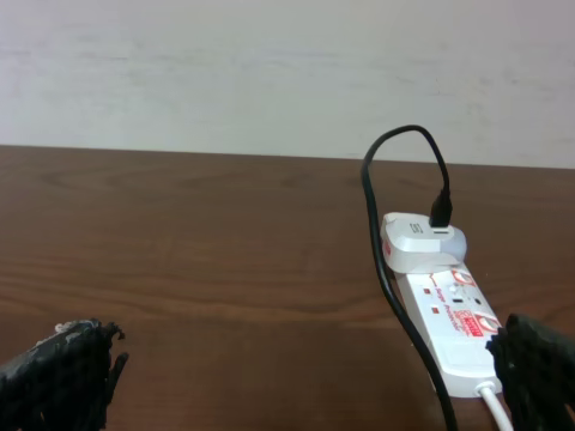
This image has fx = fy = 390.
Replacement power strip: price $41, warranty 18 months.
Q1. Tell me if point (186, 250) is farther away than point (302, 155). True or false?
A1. false

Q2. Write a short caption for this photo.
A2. A black cable is plugged into a white charger on a power strip lying on a brown wooden surface.

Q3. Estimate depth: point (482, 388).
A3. 0.254 m

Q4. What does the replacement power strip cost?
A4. The replacement power strip costs $41.

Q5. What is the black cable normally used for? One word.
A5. Charging

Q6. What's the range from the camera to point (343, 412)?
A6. 0.252 m

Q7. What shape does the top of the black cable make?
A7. A curved arch

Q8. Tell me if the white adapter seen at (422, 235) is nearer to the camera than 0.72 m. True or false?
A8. true

